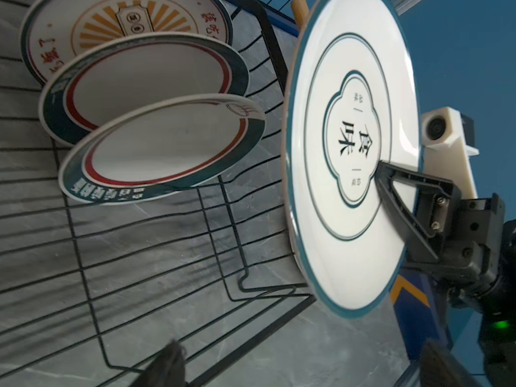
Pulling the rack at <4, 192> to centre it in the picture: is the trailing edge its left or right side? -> Left.
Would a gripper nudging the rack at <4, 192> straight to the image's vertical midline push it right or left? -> Right.
